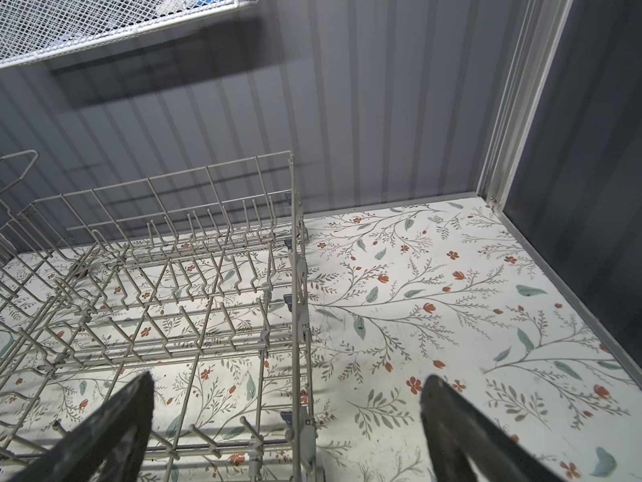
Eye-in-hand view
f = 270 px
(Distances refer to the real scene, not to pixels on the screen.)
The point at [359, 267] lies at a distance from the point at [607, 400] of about 28.8 cm.
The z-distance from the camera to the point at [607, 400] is 30.7 cm.
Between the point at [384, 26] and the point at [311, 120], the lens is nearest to the point at [384, 26].
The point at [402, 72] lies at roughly 45.4 cm from the camera.
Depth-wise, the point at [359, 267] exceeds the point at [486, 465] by 38.8 cm.
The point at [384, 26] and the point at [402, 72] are 7.0 cm apart.
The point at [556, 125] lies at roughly 43.2 cm from the camera.
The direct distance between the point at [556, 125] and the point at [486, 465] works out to 50.7 cm.
